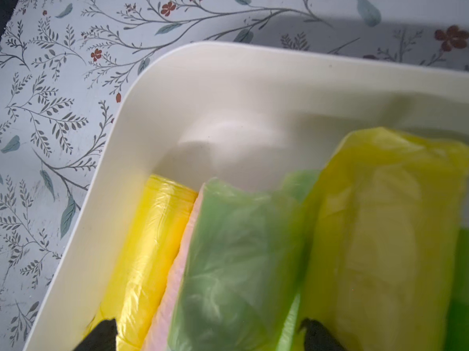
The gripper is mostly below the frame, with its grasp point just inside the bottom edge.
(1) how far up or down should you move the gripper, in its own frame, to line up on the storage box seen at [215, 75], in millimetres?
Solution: 71 up
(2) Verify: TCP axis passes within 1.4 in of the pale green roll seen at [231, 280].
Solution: yes
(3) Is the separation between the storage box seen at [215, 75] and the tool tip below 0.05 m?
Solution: no
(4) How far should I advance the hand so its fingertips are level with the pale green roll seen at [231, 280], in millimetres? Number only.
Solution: 12
